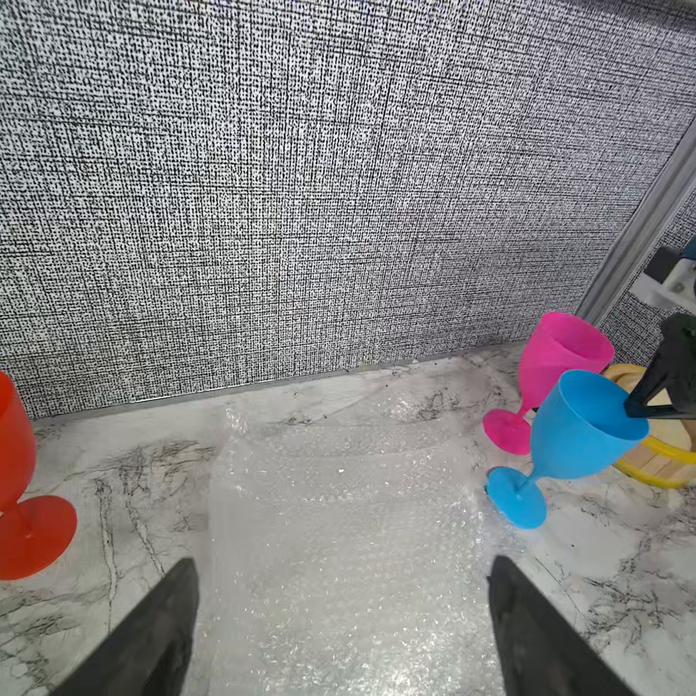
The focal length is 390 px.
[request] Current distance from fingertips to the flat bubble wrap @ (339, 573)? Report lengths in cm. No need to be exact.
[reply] 32
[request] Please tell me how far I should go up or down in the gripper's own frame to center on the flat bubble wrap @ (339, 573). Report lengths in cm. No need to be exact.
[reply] 26 down
